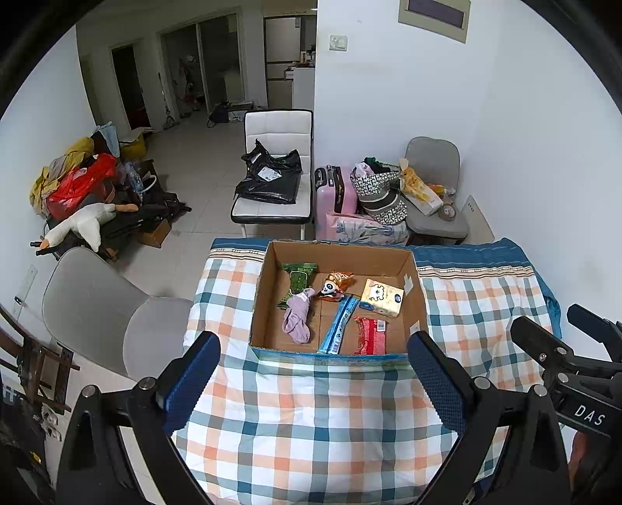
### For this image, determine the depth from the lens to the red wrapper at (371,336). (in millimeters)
474 mm

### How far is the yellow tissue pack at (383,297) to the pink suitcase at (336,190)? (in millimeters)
858 mm

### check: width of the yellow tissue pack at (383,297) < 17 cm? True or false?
true

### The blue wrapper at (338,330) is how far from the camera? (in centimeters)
50 cm

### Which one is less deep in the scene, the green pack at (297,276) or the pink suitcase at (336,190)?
the green pack

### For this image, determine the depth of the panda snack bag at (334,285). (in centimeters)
53 cm

